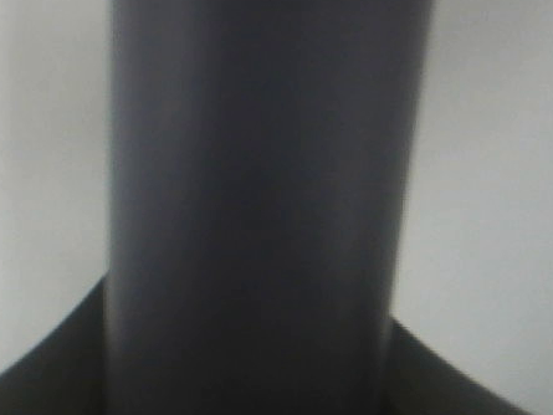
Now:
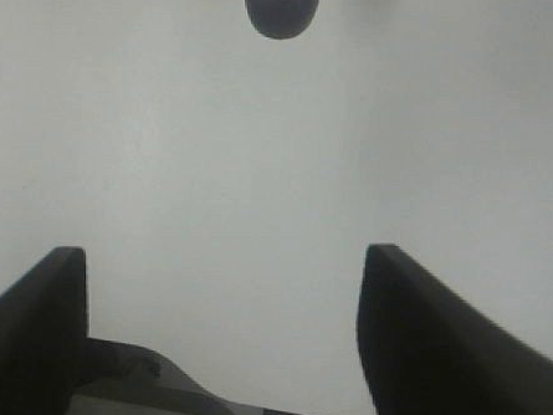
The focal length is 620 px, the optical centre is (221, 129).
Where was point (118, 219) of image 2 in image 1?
out of view
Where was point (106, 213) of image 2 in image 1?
out of view
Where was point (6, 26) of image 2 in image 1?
out of view
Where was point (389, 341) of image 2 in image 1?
on the gripper
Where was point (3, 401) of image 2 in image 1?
on the gripper
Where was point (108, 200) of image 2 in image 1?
out of view
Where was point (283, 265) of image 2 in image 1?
out of view
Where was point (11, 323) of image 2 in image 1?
on the gripper
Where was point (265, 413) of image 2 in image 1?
out of view
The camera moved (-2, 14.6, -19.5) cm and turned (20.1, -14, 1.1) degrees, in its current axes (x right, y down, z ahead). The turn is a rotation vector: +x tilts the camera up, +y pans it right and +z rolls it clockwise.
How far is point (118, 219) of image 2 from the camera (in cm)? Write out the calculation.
Match in image 1: out of view, so can't triangulate
Depth by eye ≈ 37.0 cm
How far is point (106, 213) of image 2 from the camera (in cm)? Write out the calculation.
Match in image 1: out of view, so can't triangulate
Depth by eye ≈ 37.1 cm
